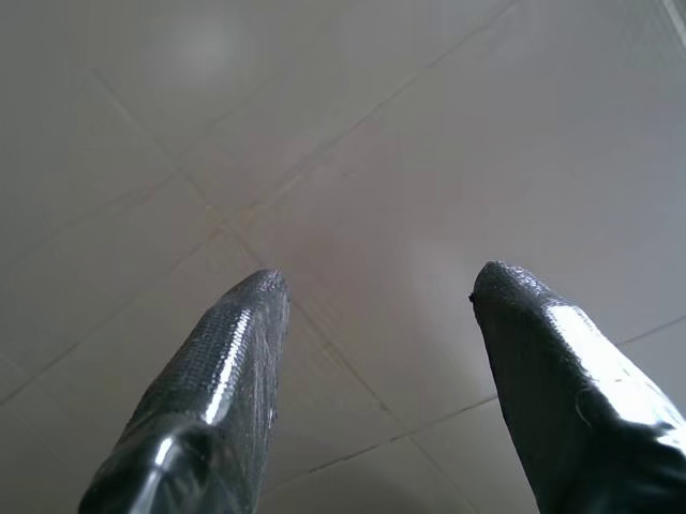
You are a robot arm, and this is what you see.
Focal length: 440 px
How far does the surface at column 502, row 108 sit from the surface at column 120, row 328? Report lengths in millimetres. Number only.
278
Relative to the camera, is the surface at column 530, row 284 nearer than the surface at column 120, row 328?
yes
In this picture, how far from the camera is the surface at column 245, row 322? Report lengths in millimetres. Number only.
73
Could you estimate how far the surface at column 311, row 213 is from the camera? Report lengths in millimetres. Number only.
250
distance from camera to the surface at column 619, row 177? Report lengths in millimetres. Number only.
219
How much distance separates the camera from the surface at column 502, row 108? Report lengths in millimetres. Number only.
215
